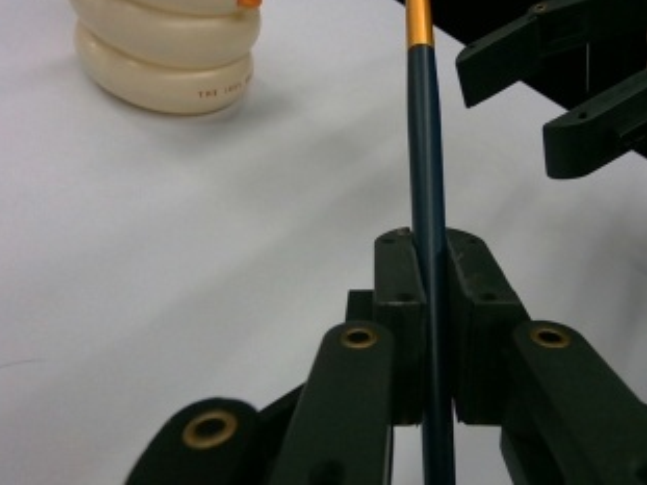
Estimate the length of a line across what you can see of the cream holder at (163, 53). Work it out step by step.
Real size ~ 9.4 cm
Edges: (78, 49), (250, 49)
Size in the image = 250 - 78 = 172 px
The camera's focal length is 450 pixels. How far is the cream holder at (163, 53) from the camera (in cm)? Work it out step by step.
Depth = focal length * real size / size in the image = 450 * 9.4 / 172 = 24.6 cm
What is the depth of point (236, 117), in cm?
29.6
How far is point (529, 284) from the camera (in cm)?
28.9
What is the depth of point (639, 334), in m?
0.295
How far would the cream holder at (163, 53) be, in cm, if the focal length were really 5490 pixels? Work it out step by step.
Depth = focal length * real size / size in the image = 5490 * 9.4 / 172 = 300.0 cm
